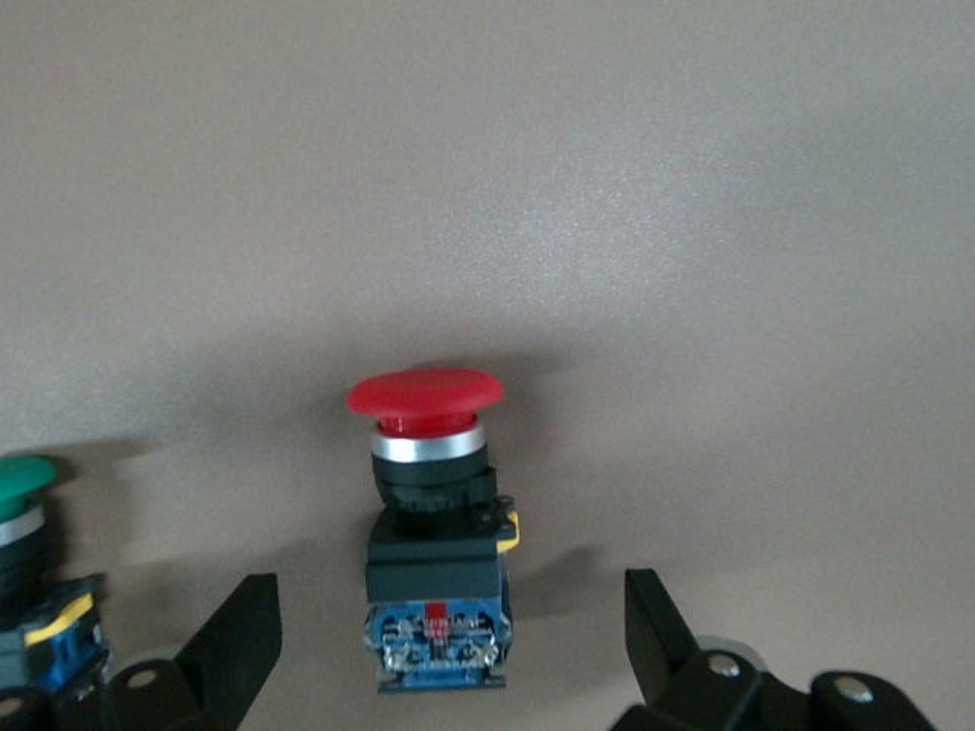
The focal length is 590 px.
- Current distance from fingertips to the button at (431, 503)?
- Approx. 31 millimetres
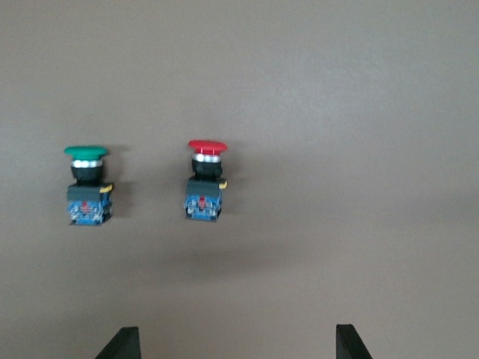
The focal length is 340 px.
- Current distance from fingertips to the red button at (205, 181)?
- Approx. 197 millimetres
